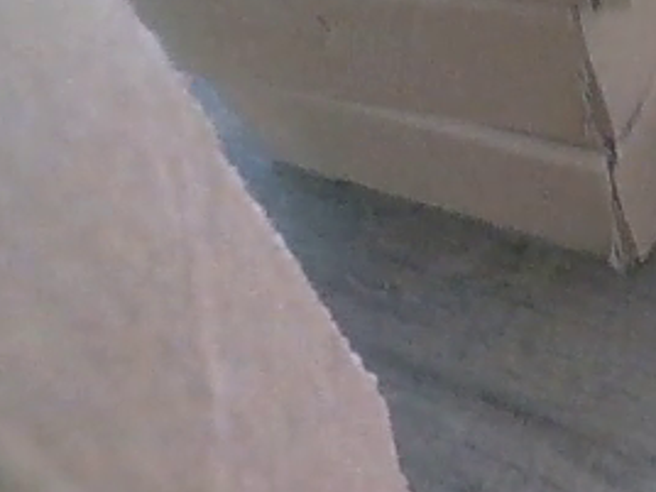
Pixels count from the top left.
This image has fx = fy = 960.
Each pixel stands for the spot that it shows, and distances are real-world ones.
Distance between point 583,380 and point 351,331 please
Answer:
about 9.8 cm
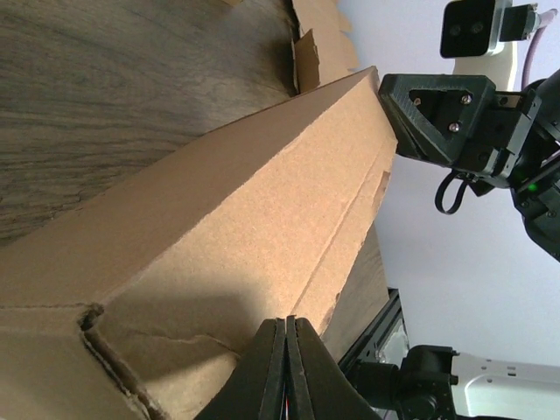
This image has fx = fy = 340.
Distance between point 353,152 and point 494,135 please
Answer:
about 14.1 cm
